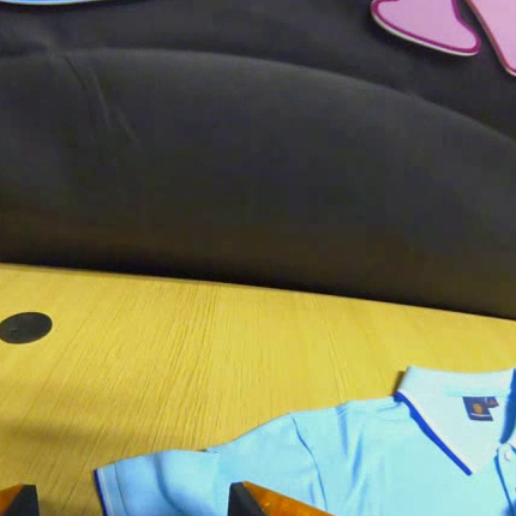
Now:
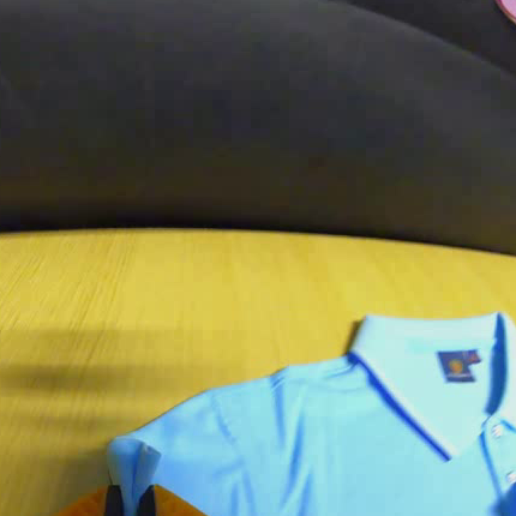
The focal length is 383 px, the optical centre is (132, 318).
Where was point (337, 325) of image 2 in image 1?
[385, 373]
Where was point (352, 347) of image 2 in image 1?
[398, 389]
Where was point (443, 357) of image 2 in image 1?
[467, 400]
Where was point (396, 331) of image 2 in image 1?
[432, 379]
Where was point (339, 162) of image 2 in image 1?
[393, 237]
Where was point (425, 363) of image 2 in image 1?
[454, 404]
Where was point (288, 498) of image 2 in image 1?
[351, 494]
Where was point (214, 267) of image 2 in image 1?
[286, 319]
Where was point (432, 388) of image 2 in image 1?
[459, 422]
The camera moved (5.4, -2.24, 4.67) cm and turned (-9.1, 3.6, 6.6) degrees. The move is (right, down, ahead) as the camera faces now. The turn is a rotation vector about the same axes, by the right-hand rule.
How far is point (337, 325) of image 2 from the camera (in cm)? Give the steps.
Match in image 1: (385, 373)
Lens distortion: too large to triangulate
Depth by eye ≈ 23.9 cm
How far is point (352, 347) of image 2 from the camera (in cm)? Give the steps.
Match in image 1: (398, 389)
Lens distortion: too large to triangulate
Depth by eye ≈ 22.5 cm
